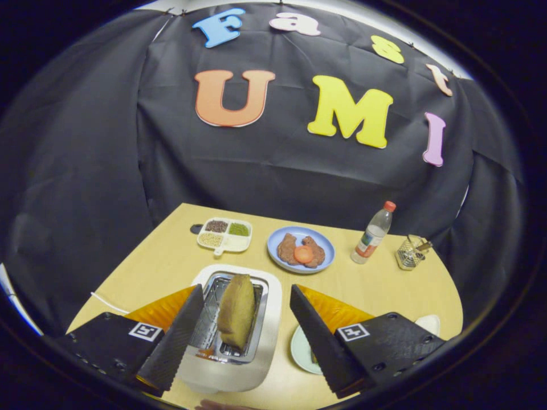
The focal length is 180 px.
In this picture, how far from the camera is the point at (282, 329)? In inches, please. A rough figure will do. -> About 11 inches.
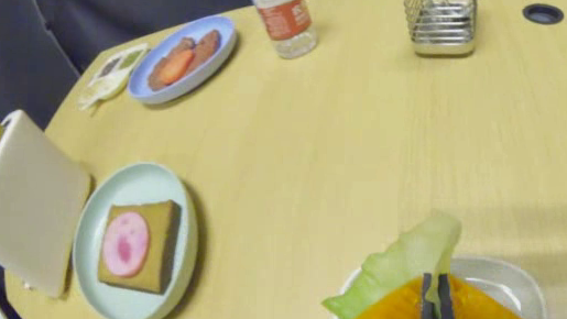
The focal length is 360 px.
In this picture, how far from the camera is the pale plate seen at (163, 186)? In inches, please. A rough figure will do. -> About 15 inches.
